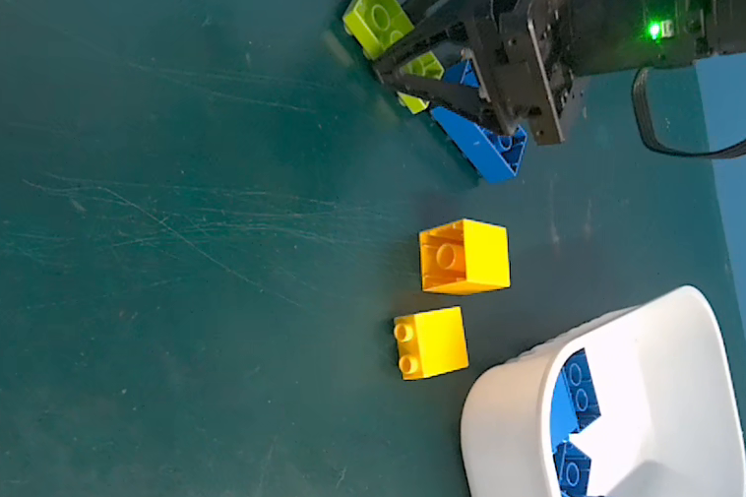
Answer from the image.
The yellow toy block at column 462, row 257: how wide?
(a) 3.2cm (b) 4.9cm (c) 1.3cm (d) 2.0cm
(b) 4.9cm
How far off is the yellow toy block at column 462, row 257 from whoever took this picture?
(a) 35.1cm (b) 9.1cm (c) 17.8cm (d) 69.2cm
(a) 35.1cm
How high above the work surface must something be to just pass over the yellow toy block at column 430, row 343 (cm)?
1.5cm
